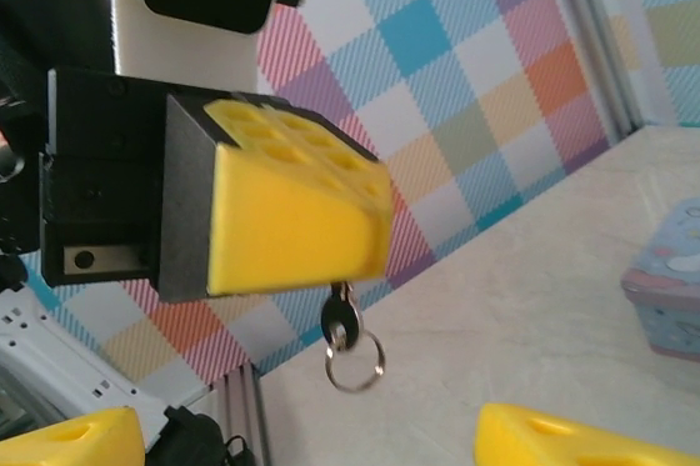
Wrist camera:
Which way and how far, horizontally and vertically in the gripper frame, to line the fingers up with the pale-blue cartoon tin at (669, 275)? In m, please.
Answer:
To center the pale-blue cartoon tin at (669, 275) on the tool axis, the gripper moves 0.287 m to the right and 0.117 m down.
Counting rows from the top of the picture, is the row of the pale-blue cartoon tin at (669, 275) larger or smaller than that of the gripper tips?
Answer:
The row number is smaller for the pale-blue cartoon tin at (669, 275).
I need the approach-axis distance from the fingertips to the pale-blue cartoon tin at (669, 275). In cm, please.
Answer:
For the fingertips to be even with the pale-blue cartoon tin at (669, 275), the arm must advance 26.5 cm.
